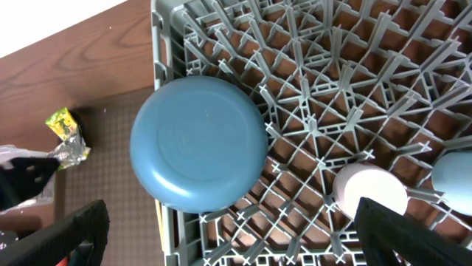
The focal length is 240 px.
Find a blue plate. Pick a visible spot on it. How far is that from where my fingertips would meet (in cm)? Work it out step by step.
Where the fingertips would meet: at (233, 219), depth ≈ 9.5 cm
Blue plate: at (199, 140), depth ≈ 30.6 cm
Ahead = object depth - fingertip depth = 30.6 - 9.5 = 21.1 cm
Right of the fingertips ≈ -4.3 cm
Down from the fingertips ≈ -2.3 cm
Total distance = sqrt(ahead^2 + right^2 + down^2) = sqrt(21.1^2 + (-4.3)^2 + (-2.3)^2) = 21.7 cm
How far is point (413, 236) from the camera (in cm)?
6.3
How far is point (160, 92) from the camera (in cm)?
32.0
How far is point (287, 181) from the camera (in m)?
0.372
